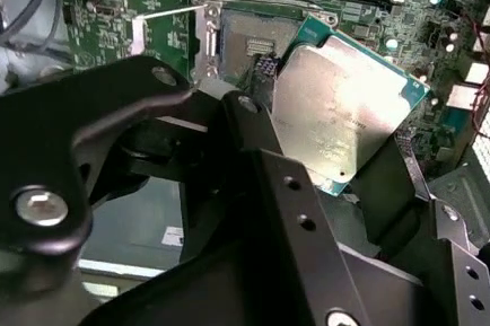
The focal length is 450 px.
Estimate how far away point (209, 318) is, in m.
0.07
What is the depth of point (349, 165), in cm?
16.2
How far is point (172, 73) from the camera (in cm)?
11.1
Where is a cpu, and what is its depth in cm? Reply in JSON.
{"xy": [338, 116], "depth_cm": 14.9}
